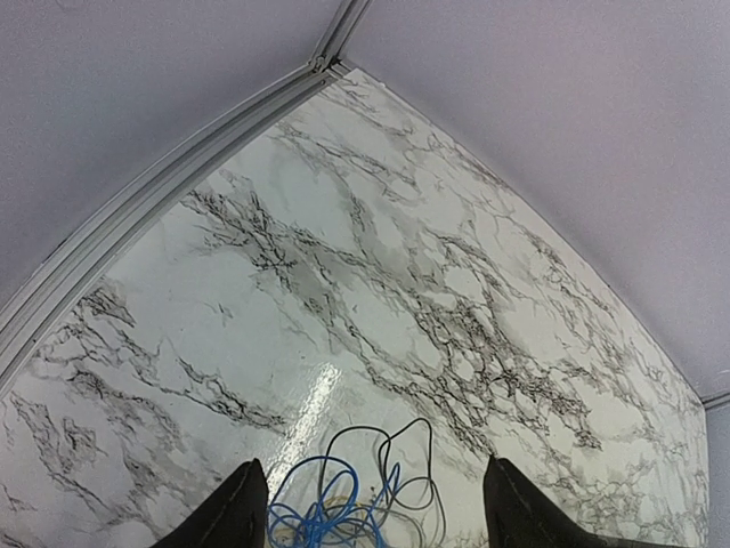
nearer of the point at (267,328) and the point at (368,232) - The point at (267,328)
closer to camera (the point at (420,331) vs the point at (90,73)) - The point at (90,73)
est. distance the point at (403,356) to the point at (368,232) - 12 cm
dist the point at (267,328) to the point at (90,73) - 22 cm
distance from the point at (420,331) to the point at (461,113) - 37 cm
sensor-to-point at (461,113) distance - 54 cm
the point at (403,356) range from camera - 32 cm
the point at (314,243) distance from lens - 33 cm
